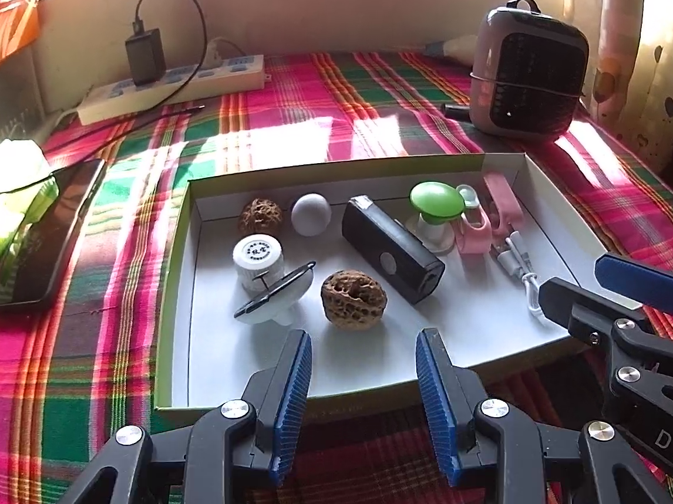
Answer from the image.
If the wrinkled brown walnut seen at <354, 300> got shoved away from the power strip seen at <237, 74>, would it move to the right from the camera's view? yes
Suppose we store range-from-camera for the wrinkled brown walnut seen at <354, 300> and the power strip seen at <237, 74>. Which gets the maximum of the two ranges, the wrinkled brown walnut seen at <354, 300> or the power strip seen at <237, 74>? the power strip
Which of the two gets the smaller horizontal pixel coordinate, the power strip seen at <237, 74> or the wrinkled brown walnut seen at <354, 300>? the power strip
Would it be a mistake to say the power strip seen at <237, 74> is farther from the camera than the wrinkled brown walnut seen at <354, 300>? no
